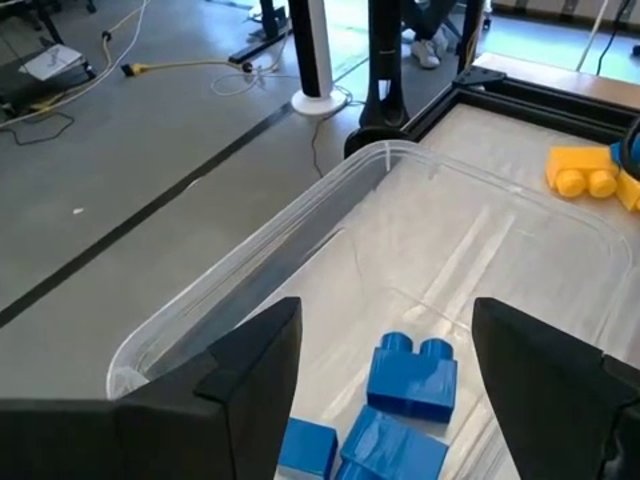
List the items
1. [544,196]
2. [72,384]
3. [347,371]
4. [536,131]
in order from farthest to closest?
[72,384] → [536,131] → [347,371] → [544,196]

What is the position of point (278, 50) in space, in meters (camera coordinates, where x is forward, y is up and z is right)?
(2.844, 1.244, -0.273)

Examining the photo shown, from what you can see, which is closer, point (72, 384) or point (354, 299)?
point (354, 299)

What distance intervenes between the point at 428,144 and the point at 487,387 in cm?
51.4

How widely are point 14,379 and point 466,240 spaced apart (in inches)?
58.23

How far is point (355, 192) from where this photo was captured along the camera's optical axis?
31.8 cm

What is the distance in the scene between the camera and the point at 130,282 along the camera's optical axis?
1.57m

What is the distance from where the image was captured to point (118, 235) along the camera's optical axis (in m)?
1.75

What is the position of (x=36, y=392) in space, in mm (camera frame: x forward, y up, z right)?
(1306, -457, -847)

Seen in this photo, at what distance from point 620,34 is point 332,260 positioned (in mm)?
3158

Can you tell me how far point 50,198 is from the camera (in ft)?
6.44

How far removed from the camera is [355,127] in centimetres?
214.5

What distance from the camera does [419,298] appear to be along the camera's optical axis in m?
0.41

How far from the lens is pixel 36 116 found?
98.89 inches

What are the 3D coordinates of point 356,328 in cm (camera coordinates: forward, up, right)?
(39.4, -8.1, 3.4)

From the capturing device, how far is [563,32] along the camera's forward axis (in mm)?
2655

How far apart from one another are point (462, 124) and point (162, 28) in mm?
3330

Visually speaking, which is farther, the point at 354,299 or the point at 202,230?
the point at 202,230

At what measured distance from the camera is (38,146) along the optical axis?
228.5 cm

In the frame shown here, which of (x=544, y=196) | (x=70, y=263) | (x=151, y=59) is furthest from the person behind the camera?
(x=151, y=59)

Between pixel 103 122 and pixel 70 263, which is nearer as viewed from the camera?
pixel 70 263

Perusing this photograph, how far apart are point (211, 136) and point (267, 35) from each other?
3.939 ft

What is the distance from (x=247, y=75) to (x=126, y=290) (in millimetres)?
1626
